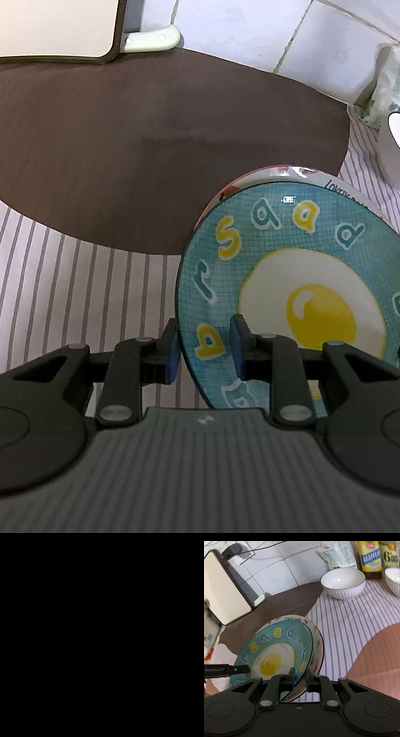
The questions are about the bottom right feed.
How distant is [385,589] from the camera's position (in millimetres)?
238

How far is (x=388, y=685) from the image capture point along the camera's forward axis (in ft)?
0.427

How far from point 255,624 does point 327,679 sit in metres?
0.364

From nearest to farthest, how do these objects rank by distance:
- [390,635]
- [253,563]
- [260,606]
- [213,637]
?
[390,635] → [253,563] → [260,606] → [213,637]

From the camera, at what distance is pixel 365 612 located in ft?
0.742

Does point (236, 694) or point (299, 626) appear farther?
point (299, 626)

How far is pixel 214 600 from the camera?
40.7cm

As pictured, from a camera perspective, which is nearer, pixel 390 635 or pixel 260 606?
pixel 390 635

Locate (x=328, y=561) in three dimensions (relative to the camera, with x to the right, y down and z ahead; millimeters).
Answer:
(86, -255, 295)

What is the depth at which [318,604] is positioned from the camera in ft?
0.984

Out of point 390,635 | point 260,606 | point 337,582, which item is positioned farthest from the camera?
point 260,606

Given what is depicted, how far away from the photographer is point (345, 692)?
0.069 metres

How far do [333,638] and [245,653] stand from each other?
0.670 ft

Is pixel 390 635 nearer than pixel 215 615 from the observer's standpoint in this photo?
Yes

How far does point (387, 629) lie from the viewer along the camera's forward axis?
182mm

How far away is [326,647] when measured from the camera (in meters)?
0.218

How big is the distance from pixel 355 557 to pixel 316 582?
173 mm

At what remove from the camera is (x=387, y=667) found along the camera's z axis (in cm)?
14.8

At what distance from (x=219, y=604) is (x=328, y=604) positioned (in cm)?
50.3

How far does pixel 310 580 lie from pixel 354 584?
7.41 inches

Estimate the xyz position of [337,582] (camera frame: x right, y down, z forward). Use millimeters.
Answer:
(101, -161, 280)

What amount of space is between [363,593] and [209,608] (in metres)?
0.702

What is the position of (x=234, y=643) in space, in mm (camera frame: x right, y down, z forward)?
(-262, 14, 380)
